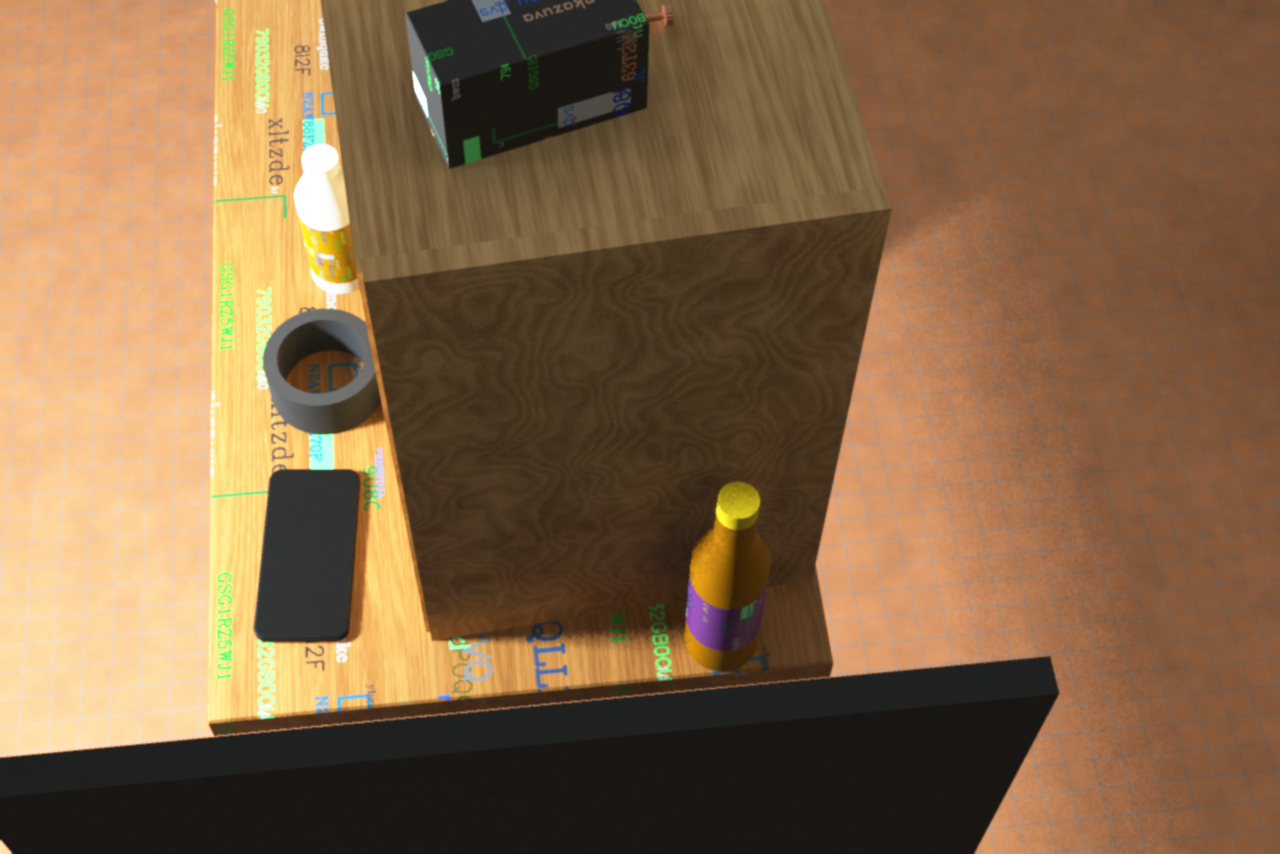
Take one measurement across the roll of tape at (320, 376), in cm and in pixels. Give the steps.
Physical size ≈ 11.0 cm
Edges: (308, 311), (331, 434)
Size in pixels = sqrt((331 - 308)^2 + (434 - 311)^2) = 125 px
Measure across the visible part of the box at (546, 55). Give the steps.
Physical size ≈ 14.7 cm
Edges: (416, 93), (648, 27)
Size in pixels = sqrt((648 - 416)^2 + (93 - 27)^2) = 241 px
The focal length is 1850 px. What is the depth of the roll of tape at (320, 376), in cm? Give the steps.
Depth = focal length * physical size / size in pixels = 1850 * 11.0 / 125 = 162.8 cm
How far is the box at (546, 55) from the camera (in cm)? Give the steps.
Depth = focal length * physical size / size in pixels = 1850 * 14.7 / 241 = 112.8 cm
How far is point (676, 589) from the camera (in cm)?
150.2
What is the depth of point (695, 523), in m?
1.409
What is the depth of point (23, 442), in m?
2.619
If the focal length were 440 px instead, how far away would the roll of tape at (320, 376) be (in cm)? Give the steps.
Depth = focal length * physical size / size in pixels = 440 * 11.0 / 125 = 38.7 cm
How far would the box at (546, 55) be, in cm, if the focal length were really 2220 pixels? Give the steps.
Depth = focal length * physical size / size in pixels = 2220 * 14.7 / 241 = 135.4 cm
